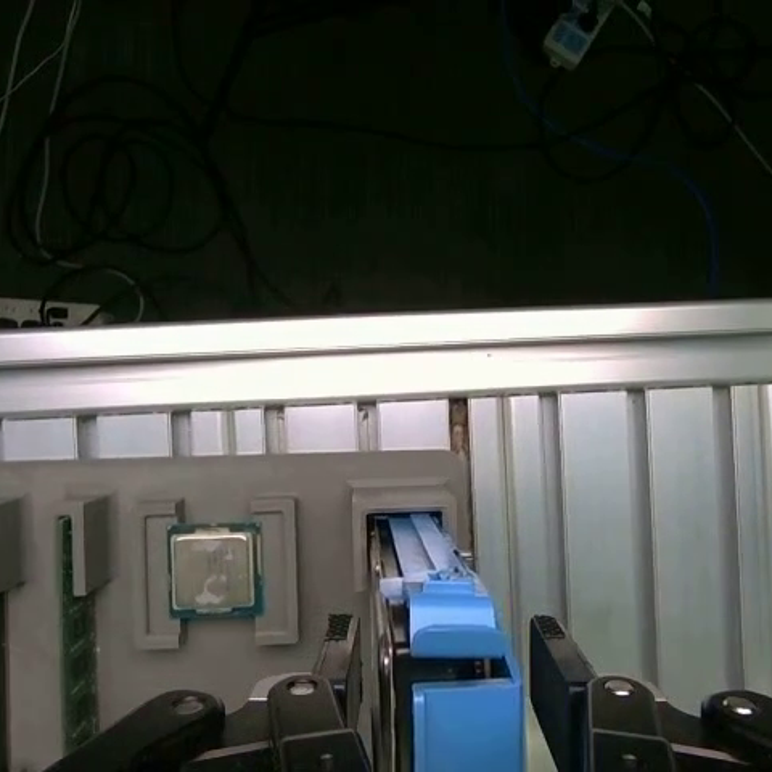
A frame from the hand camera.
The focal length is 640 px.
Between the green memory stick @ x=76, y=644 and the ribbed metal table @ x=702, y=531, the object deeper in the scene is the ribbed metal table.
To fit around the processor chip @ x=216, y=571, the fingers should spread 37 millimetres.
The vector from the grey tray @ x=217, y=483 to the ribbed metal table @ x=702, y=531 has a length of 212 millimetres.
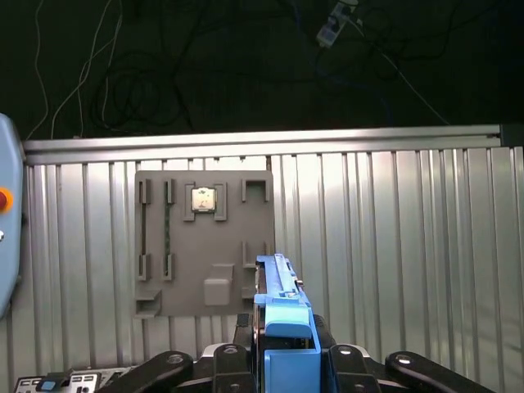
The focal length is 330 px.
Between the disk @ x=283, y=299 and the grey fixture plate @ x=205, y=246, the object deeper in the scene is the grey fixture plate.
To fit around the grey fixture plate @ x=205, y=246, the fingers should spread 204 millimetres.
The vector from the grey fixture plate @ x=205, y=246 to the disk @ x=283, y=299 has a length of 362 millimetres.
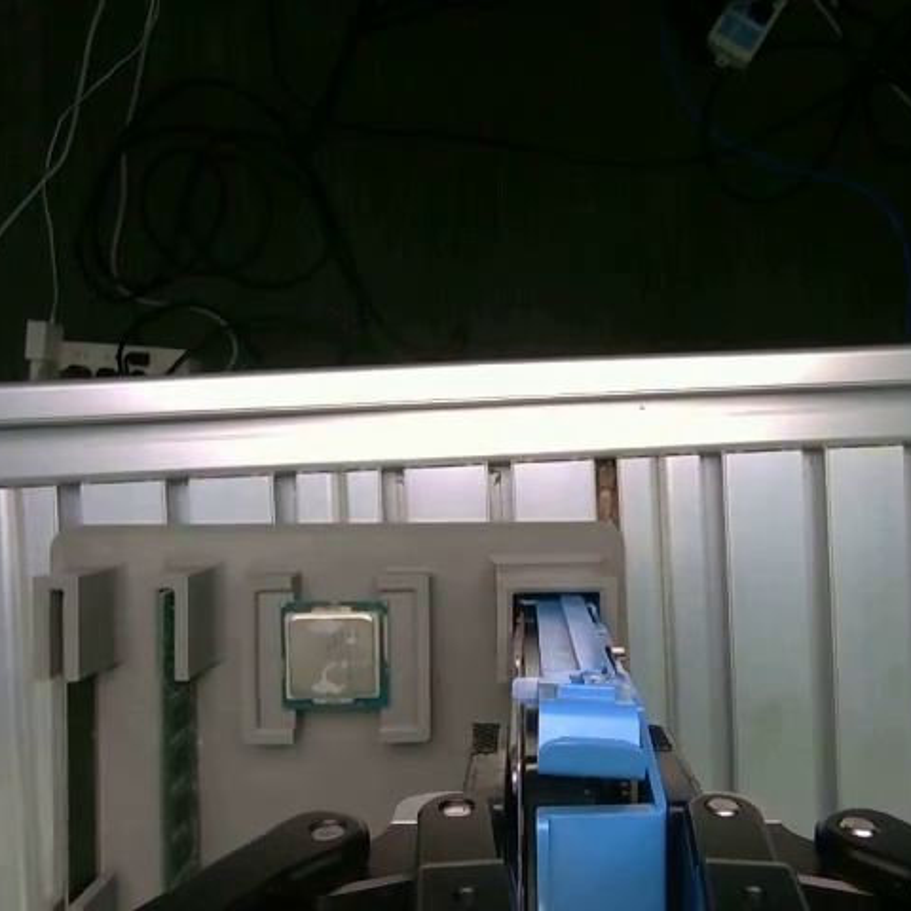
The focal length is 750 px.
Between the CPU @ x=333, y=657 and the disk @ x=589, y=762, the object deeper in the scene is the CPU.
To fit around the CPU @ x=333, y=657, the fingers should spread 36 millimetres.
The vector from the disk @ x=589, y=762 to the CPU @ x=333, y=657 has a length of 157 millimetres.
